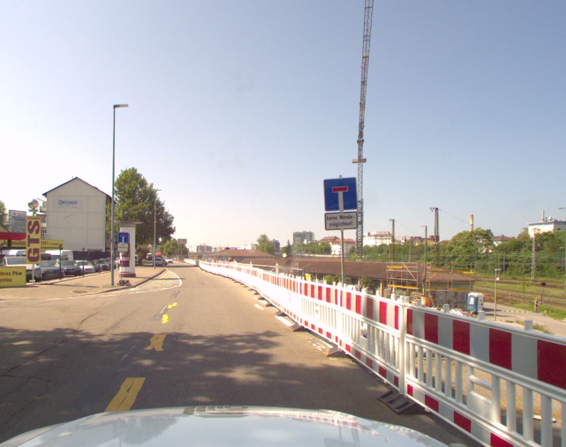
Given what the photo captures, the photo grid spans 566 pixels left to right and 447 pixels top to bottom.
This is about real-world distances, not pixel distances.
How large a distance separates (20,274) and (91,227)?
50.0 metres

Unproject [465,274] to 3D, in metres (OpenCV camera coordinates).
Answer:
(21.77, 6.38, 54.00)

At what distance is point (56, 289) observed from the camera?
18.2 m

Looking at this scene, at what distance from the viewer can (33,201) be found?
1947 centimetres

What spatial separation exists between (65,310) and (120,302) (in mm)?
2470

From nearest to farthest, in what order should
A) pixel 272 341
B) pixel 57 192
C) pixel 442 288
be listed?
pixel 272 341 → pixel 442 288 → pixel 57 192

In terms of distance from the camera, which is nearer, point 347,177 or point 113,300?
point 347,177

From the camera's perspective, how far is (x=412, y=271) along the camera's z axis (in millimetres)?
54579

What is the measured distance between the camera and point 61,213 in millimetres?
63116

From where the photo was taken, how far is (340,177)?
26.5 feet

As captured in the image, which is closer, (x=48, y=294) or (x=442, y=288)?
(x=48, y=294)

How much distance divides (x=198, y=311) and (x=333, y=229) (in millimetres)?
5066

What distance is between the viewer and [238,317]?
32.5 feet

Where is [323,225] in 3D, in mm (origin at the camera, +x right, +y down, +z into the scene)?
(687, 40, 7795)

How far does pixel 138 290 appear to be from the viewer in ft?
61.6

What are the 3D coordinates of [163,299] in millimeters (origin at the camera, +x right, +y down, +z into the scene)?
(-4656, 2844, 14628)

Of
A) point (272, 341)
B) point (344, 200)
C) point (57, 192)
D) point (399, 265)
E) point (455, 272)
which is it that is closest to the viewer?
point (272, 341)

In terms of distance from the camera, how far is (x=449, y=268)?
4762 centimetres

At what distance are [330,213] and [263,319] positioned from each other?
3.34 meters

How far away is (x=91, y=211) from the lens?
64677 millimetres

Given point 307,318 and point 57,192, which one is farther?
point 57,192

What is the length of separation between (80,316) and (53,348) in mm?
3969

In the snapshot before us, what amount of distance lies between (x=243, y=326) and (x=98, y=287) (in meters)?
14.2
